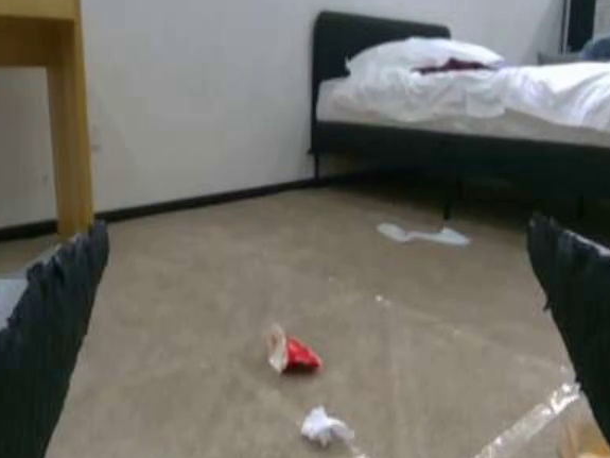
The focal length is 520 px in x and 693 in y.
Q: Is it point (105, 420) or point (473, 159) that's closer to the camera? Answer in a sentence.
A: It's point (105, 420).
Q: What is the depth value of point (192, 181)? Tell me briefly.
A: Depth: 9.0 feet.
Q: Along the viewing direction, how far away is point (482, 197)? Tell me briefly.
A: 10.2 feet or so.
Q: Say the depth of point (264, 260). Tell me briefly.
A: 6.6 feet from the camera.
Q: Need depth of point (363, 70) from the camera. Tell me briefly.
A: 10.2 feet or so.
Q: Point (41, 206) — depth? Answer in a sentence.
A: I'd say 7.4 feet.
